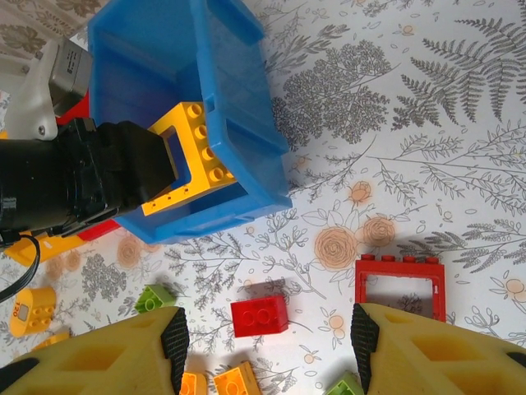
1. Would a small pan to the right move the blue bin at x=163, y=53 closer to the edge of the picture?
Yes.
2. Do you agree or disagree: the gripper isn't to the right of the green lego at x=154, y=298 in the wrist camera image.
Disagree.
